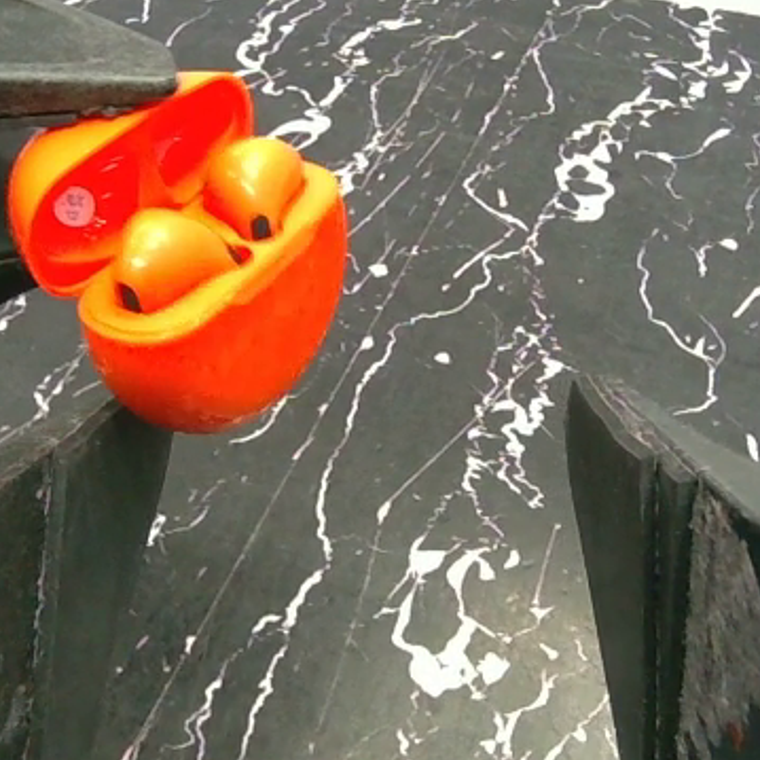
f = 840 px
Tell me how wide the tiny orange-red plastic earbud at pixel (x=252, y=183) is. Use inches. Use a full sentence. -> From the image, the width of the tiny orange-red plastic earbud at pixel (x=252, y=183) is estimated at 0.5 inches.
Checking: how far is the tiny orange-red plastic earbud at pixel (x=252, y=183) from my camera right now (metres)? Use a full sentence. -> In camera coordinates, the tiny orange-red plastic earbud at pixel (x=252, y=183) has a depth of 0.124 metres.
